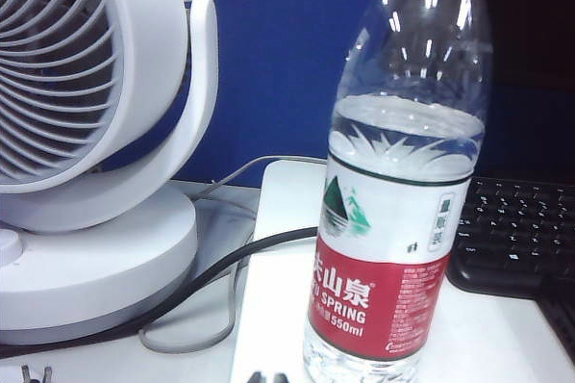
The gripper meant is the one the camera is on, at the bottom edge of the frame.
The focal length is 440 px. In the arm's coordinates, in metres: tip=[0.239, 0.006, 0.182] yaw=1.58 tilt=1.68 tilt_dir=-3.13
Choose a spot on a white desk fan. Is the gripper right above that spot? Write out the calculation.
White desk fan: at (82, 142)
Where the gripper would land: below the picture
Offset right in the picture ≈ -0.130 m
Offset up in the picture ≈ 0.184 m
Picture right, in the arm's axes = (cos(yaw), sin(yaw)) = (cos(1.58), sin(1.58)) = (-0.009, 1.000)
Picture up, in the arm's axes = (-sin(yaw), cos(yaw)) = (-1.000, -0.009)
Move = offset right * picture right + offset up * picture up = -0.130 * (-0.009, 1.000) + 0.184 * (-1.000, -0.009) = (-0.183, -0.132) m
Target = tip + move = (0.239, 0.006) + (-0.183, -0.132) = (0.056, -0.126) m
Distance to move = sqrt((-0.183)^2 + (-0.132)^2) = 0.226 m
Lined up (within 0.02 m)? 0.226 >= 0.02, so no
